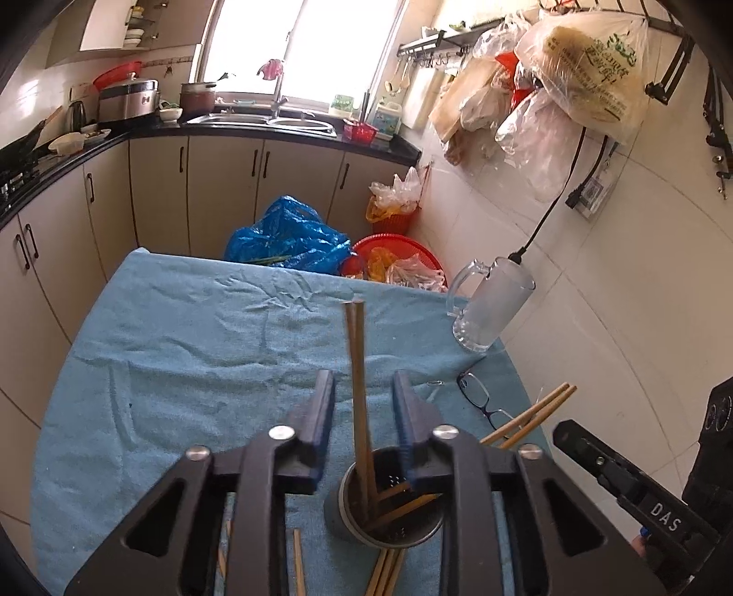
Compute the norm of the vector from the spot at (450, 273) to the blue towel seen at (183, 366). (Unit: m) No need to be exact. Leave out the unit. 0.83
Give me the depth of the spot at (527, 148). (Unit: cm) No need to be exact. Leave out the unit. 46
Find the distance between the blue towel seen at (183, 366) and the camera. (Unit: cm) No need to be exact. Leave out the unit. 28
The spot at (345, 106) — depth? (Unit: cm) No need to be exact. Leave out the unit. 141
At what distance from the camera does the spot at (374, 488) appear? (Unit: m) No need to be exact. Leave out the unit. 0.17
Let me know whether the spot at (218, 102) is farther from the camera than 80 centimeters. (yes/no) Yes
